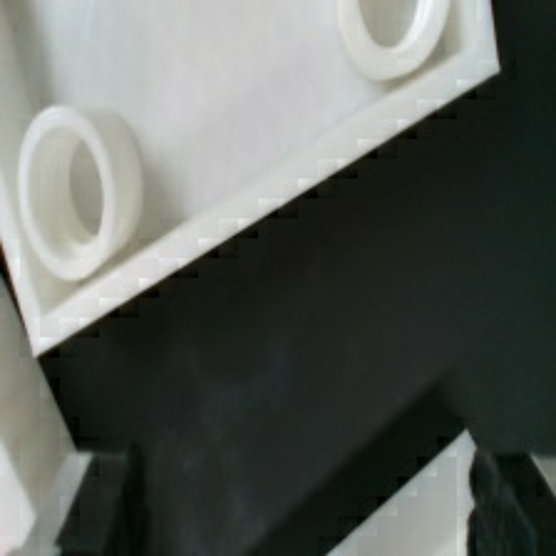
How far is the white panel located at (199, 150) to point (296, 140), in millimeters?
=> The white panel located at (199, 150) and point (296, 140) are 38mm apart.
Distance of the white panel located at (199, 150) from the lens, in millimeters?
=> The range from the camera to the white panel located at (199, 150) is 155mm.
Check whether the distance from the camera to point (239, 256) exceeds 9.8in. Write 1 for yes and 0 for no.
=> 0
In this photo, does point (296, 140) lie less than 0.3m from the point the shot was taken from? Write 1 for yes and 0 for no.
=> 1
